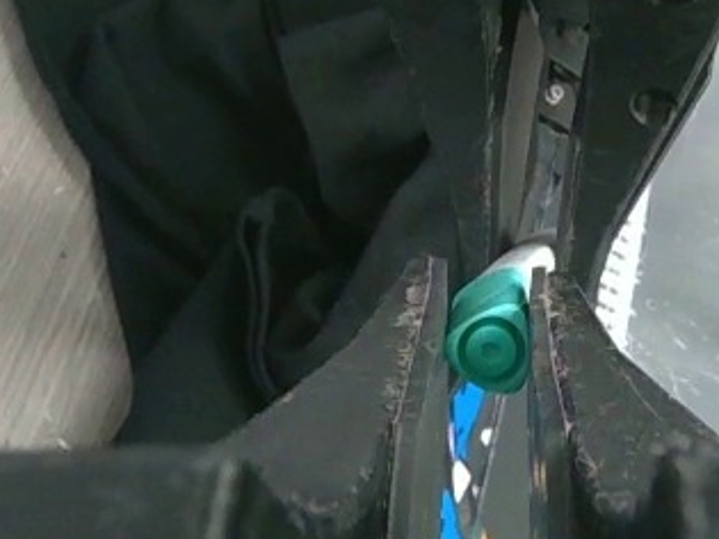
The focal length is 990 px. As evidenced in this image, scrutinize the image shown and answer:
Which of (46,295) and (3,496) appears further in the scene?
(46,295)

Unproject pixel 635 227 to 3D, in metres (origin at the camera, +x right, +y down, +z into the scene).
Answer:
(0.157, -0.024, 0.548)

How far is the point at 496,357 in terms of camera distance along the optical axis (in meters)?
0.13

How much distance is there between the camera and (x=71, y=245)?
1.357 ft

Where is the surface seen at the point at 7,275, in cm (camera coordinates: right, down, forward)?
(-13.3, 0.1, 40.1)

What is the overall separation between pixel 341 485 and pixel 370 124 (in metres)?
0.36

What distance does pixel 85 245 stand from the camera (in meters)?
0.42

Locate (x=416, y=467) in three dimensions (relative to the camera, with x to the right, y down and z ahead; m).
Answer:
(0.005, 0.017, 0.090)

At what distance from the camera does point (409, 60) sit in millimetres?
176

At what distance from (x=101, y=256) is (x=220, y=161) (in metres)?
0.06

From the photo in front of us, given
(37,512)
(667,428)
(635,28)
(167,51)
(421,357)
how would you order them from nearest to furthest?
(37,512) → (667,428) → (421,357) → (635,28) → (167,51)

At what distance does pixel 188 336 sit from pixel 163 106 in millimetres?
108

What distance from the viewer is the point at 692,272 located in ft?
1.83

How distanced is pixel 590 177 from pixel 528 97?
22 mm

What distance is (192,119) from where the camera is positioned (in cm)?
43.4

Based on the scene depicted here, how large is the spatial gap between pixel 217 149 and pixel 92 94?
0.06 m

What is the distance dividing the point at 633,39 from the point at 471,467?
33.2 centimetres

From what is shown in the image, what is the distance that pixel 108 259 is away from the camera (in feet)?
1.36

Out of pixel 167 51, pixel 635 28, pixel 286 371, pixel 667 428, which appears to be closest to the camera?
pixel 667 428

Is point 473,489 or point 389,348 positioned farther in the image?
point 473,489

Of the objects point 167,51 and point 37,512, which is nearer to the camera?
point 37,512

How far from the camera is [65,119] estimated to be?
0.41 meters

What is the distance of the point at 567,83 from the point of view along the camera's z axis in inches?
7.72
